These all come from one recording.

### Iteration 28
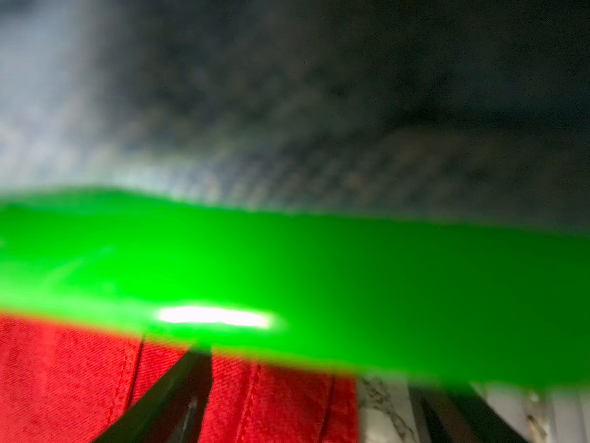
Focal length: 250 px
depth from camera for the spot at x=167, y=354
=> Its depth is about 12.6 cm.

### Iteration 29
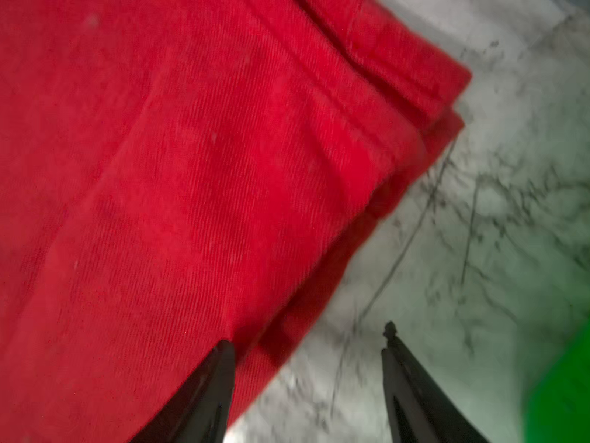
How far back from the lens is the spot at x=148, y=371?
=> Around 11.6 cm.
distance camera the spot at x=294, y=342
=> Its depth is about 12.1 cm.
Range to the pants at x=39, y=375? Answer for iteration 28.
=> About 14.8 cm from the camera.
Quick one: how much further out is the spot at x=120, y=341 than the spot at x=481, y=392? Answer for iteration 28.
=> Roughly 5.0 cm.

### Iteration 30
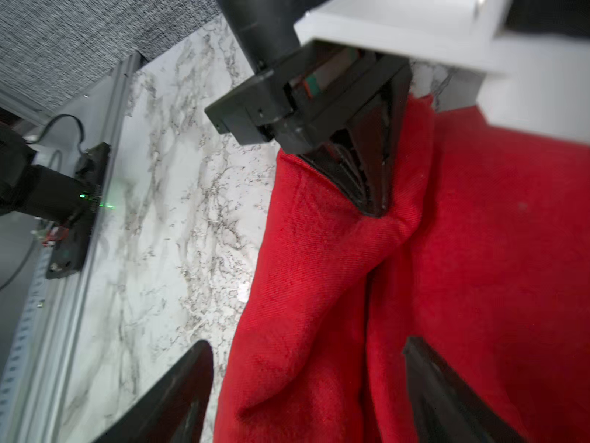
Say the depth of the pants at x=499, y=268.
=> Somewhere near 13.1 cm.
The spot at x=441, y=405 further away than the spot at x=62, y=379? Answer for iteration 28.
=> no
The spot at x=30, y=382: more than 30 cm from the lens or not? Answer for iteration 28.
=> no
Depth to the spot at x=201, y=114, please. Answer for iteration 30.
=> Around 34.7 cm.
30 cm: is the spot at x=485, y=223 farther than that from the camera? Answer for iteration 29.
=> no
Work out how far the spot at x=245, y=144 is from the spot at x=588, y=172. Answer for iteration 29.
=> 16.4 cm
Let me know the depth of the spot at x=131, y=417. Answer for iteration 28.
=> It's 6.3 cm away.
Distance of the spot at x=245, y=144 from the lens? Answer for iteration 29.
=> 10.7 cm.
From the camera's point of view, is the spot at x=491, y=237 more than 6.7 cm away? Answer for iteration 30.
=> yes
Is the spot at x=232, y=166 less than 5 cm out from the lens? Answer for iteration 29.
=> no
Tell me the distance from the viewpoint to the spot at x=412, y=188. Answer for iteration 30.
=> 14.0 cm or so.
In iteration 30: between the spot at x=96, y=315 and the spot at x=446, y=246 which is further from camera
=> The spot at x=96, y=315 sits farther back.
